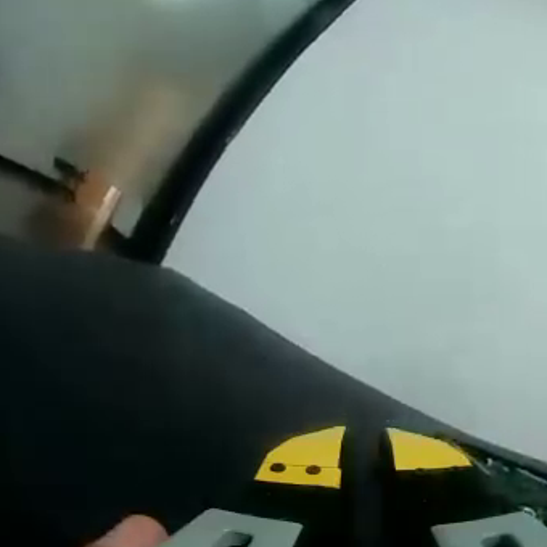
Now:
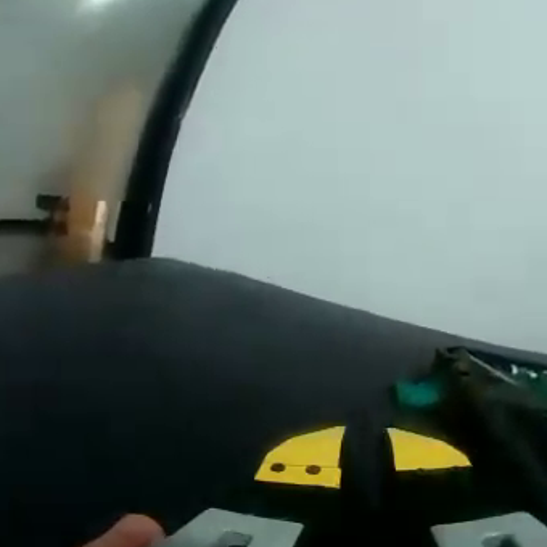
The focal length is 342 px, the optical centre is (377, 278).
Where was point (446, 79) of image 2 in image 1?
[482, 177]
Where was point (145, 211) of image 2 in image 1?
[168, 222]
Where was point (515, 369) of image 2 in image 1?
[491, 461]
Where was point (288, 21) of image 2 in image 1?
[352, 80]
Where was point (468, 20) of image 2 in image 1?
[515, 123]
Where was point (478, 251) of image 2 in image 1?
[473, 346]
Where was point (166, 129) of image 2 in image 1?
[210, 148]
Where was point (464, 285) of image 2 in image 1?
[452, 375]
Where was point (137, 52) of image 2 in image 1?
[206, 63]
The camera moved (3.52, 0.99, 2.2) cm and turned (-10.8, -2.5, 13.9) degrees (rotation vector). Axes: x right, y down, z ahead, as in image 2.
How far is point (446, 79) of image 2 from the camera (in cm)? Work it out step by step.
Match in image 1: (482, 177)
Lens distortion: too large to triangulate
Estimated depth ≈ 52.3 cm
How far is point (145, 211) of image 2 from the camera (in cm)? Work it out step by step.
Match in image 1: (168, 222)
Lens distortion: too large to triangulate
Estimated depth ≈ 51.0 cm
